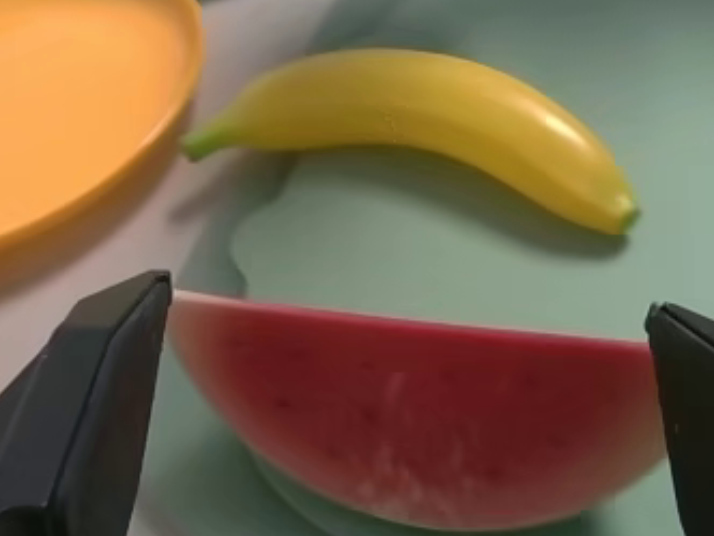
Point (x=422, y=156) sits 320 millimeters from the camera.
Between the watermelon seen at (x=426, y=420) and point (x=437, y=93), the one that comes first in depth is the watermelon seen at (x=426, y=420).
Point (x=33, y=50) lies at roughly 402 millimeters from the camera.
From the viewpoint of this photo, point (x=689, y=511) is 112 millimeters away.
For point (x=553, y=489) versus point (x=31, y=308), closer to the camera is point (x=553, y=489).
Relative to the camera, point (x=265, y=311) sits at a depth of 192 millimeters.
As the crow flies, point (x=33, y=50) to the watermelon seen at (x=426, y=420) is 304 millimeters.
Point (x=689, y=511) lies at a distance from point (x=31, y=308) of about 251 millimeters.
